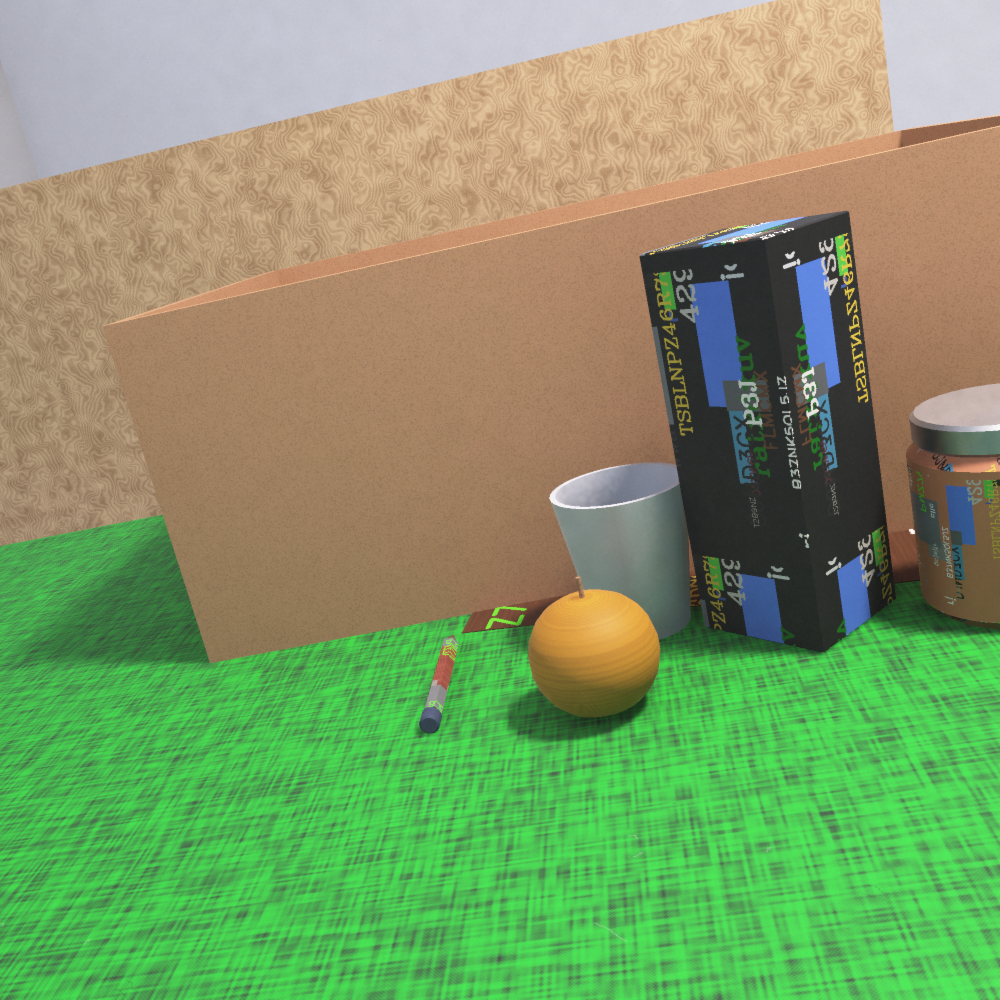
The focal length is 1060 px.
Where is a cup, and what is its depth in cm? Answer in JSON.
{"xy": [630, 537], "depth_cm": 54.3}
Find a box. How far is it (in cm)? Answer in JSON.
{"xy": [773, 427], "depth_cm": 49.0}
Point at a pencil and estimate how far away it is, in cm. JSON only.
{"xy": [439, 687], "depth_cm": 55.0}
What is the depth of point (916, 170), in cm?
58.1
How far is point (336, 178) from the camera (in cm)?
122.1
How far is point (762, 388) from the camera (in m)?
0.49
